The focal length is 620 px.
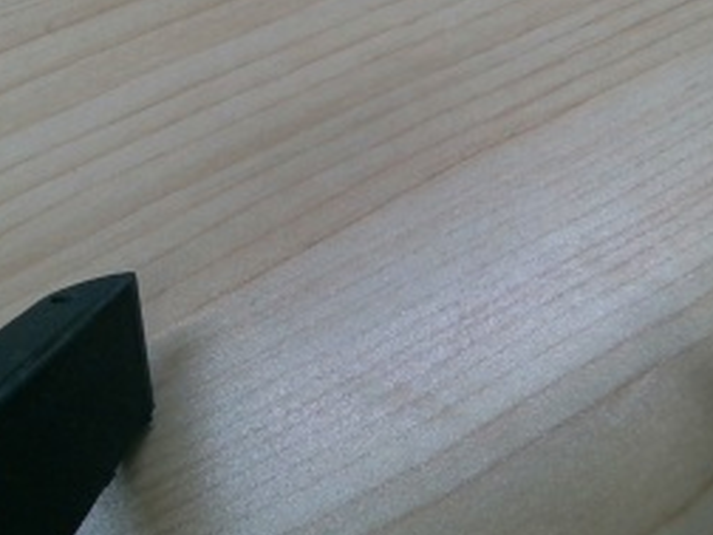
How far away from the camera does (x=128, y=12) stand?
0.571ft

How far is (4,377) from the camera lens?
0.065 m

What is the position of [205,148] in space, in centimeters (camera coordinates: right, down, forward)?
(-3.7, -2.9, 15.2)

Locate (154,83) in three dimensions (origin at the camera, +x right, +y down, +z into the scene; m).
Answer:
(-0.053, -0.048, 0.162)

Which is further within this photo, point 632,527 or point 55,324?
point 632,527

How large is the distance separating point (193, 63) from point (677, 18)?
135 millimetres

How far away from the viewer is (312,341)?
0.426 feet

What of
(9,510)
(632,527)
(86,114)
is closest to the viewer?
(9,510)

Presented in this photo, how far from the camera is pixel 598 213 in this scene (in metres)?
0.141

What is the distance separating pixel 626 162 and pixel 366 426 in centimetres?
8.9

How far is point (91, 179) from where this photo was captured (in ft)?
0.490

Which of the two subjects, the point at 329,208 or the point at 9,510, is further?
the point at 329,208

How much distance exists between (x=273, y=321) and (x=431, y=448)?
4.2 centimetres

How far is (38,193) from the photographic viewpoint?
0.487ft

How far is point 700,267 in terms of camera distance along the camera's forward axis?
13.5 centimetres

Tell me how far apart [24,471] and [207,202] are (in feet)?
0.285

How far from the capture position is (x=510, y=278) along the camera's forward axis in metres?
0.135

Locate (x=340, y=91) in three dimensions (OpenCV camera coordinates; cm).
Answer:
(-0.4, -4.5, 15.9)

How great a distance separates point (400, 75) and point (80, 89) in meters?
0.084

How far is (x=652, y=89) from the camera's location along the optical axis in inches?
6.19

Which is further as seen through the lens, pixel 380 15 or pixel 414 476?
pixel 380 15

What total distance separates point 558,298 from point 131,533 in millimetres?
94

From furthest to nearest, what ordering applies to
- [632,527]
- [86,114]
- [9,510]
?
1. [86,114]
2. [632,527]
3. [9,510]
